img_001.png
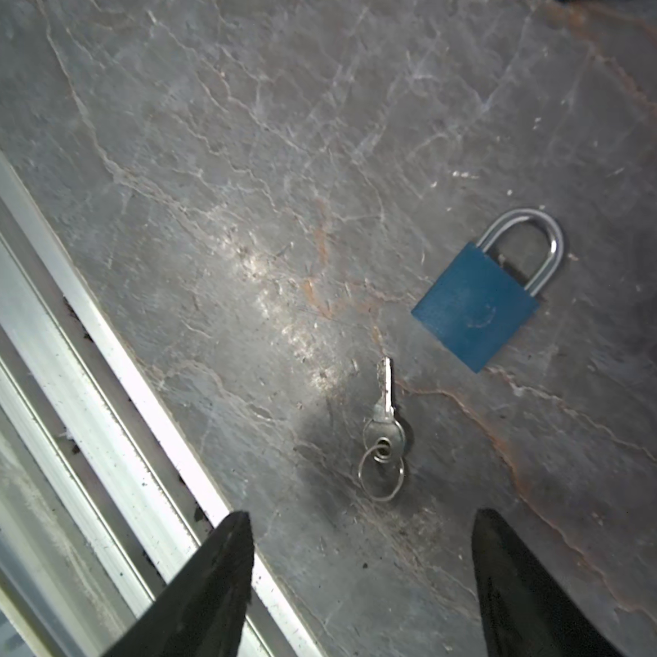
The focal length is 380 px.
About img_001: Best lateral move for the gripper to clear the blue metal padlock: left.
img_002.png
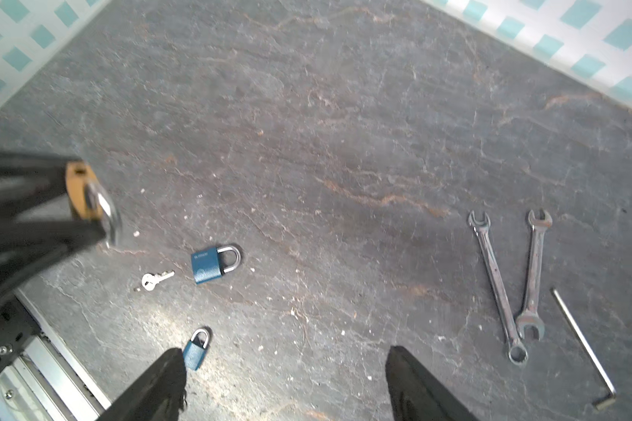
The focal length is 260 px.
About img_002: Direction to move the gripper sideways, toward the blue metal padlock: left.
